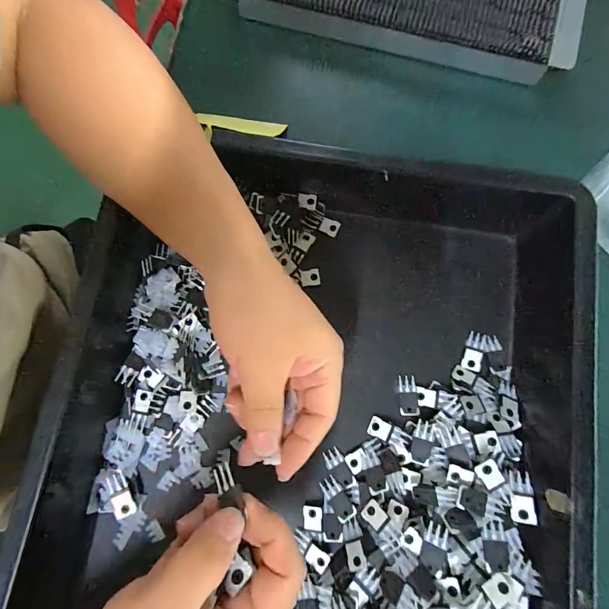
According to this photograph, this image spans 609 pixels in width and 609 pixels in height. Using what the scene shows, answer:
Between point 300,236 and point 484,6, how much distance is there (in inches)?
12.66

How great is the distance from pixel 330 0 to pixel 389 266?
28.2cm

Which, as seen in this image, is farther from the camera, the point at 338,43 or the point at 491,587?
the point at 338,43

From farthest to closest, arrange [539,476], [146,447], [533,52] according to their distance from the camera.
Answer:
1. [533,52]
2. [146,447]
3. [539,476]

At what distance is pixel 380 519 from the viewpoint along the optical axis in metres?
0.269

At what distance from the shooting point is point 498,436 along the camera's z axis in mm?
272

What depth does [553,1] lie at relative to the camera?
1.201ft

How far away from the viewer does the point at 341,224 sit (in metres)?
0.332

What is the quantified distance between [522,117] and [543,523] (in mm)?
404

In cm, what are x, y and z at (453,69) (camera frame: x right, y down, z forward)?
(16.3, -25.7, 38.1)

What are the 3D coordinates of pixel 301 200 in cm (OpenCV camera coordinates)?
(-0.3, -9.2, 31.1)

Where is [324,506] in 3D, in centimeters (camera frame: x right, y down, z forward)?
(1.7, 16.6, 28.6)

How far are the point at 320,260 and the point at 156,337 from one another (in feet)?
0.529

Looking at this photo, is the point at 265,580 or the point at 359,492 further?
the point at 359,492

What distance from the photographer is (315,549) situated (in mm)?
274

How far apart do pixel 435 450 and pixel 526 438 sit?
2.83 inches

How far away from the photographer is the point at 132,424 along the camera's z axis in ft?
0.973

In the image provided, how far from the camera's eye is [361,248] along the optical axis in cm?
33.5

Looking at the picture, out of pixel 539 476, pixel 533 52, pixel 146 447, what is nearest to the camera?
pixel 539 476

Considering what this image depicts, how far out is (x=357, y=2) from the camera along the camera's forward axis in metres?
0.362

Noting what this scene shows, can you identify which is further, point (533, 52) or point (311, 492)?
point (533, 52)

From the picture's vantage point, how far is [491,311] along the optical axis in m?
0.315

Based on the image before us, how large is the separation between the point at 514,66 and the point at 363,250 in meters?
0.254
